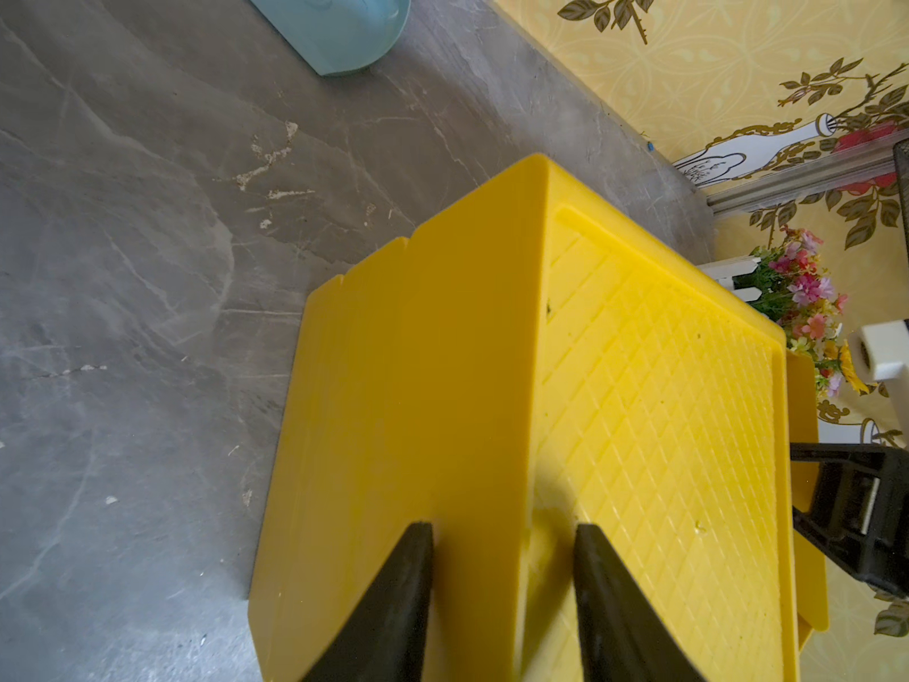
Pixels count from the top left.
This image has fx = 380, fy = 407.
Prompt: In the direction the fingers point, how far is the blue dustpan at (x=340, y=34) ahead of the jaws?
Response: roughly 28.2 centimeters

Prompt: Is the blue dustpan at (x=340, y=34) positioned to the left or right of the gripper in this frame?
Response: left

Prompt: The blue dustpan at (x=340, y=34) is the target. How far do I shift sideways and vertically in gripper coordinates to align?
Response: 11.5 centimeters to the left; 14.5 centimeters up

